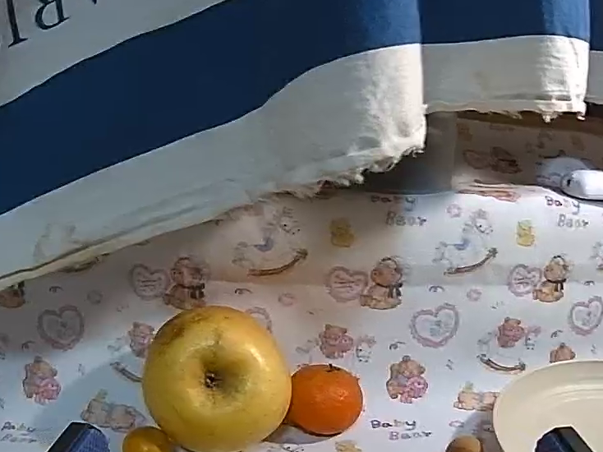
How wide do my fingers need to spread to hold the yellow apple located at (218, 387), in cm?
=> 8.0 cm
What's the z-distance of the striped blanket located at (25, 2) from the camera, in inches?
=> 8.8 in
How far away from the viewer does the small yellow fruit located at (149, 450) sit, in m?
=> 0.260 m
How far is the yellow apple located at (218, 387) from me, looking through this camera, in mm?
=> 265 mm
